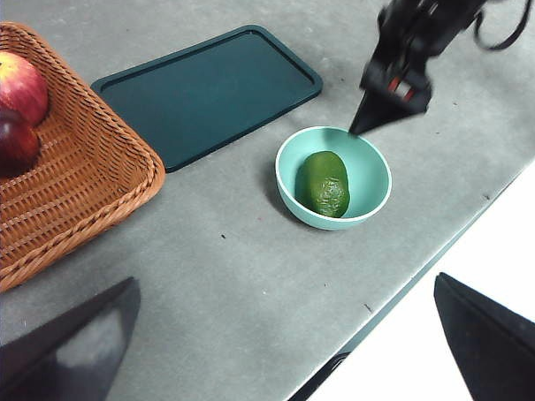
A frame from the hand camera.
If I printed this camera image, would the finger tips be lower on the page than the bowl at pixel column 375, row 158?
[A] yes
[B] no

[A]

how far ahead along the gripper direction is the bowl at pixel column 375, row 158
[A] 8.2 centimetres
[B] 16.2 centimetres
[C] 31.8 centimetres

[C]

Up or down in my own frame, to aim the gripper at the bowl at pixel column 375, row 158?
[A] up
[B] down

[B]

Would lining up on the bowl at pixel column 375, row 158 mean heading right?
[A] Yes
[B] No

[A]

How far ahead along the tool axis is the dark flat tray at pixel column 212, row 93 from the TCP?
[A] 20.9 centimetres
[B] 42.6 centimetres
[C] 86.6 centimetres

[B]

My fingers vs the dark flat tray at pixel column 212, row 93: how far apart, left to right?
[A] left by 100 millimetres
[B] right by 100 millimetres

[A]

